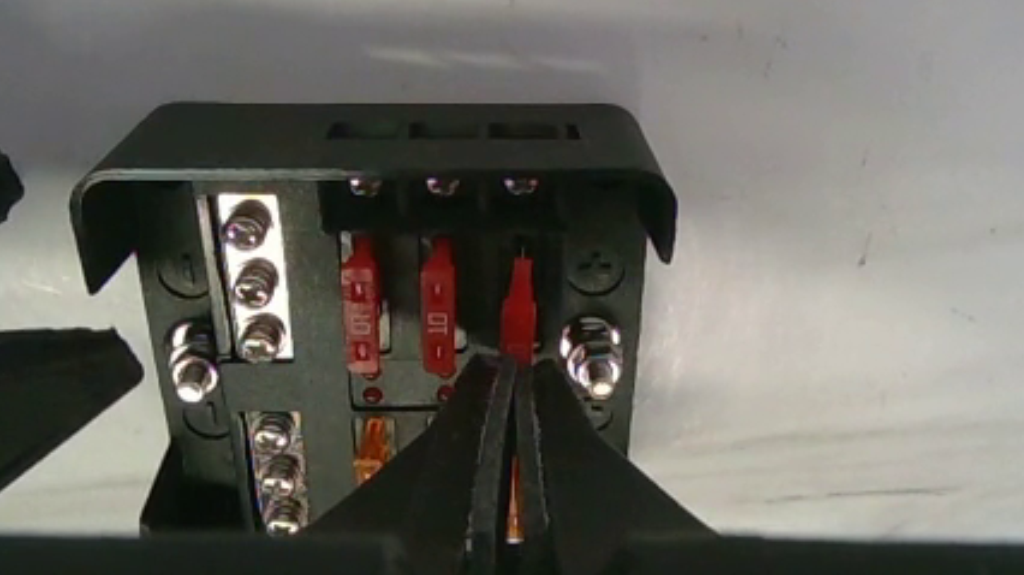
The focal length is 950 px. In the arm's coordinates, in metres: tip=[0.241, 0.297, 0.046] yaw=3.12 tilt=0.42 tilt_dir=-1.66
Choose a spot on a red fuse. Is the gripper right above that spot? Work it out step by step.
Red fuse: pixel (441, 258)
Where the gripper would land: (495, 344)
Offset right in the picture ≈ -0.008 m
Offset up in the picture ≈ 0.018 m
Picture right, in the arm's axes = (cos(yaw), sin(yaw)) = (cos(3.12), sin(3.12)) = (-1.000, 0.022)
Picture up, in the arm's axes = (-sin(yaw), cos(yaw)) = (-0.022, -1.000)
Move = offset right · picture right + offset up · picture up = -0.008 · (-1.000, 0.022) + 0.018 · (-0.022, -1.000) = (0.008, -0.018) m
Target = tip + move = (0.241, 0.297) + (0.008, -0.018) = (0.249, 0.279) m
Length of the move = √(0.008² + (-0.018)²) = 0.01970 m
Lined up (within 0.02 m)? 0.01970 < 0.02, so yes
